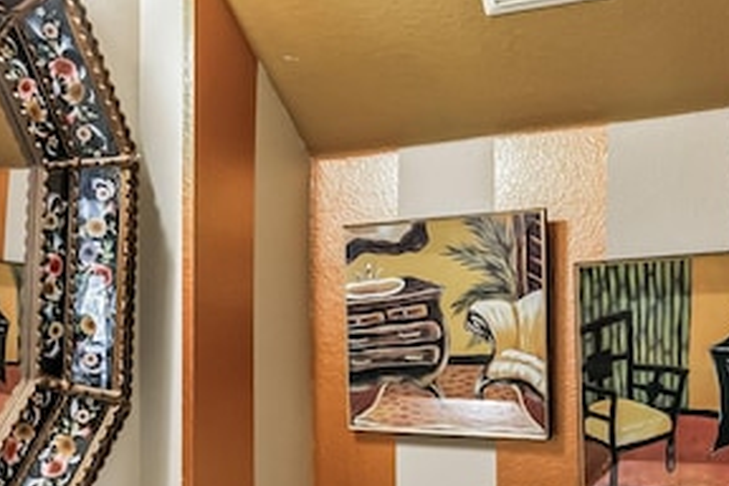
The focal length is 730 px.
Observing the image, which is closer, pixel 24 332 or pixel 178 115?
pixel 24 332

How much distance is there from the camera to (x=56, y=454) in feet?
3.57

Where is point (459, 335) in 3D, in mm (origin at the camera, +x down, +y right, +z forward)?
(191, 193, 1469)

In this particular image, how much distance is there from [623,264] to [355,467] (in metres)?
0.69

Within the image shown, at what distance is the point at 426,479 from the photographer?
1.47 m

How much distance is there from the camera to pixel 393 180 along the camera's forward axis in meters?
1.58

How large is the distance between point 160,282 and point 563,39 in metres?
0.81

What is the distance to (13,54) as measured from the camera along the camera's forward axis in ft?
3.63

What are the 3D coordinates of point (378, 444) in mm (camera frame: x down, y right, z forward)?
(431, 30, 1521)

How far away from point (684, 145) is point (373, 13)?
2.02 feet

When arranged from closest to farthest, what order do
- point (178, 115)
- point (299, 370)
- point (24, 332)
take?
point (24, 332), point (178, 115), point (299, 370)

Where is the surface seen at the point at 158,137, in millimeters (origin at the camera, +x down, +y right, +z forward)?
(-175, -357, 1315)

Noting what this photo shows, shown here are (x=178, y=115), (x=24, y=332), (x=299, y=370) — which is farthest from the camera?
(x=299, y=370)

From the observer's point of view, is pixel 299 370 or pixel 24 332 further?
pixel 299 370

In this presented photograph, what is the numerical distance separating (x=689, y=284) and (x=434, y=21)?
2.15 feet

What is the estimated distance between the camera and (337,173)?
5.36 ft

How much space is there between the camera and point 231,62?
1.42 metres

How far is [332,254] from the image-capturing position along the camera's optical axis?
161 centimetres

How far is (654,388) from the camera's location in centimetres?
131

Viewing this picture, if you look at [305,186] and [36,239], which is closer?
[36,239]

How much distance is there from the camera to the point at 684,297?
131cm

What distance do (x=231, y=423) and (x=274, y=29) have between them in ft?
2.44

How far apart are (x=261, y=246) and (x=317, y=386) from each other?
345mm
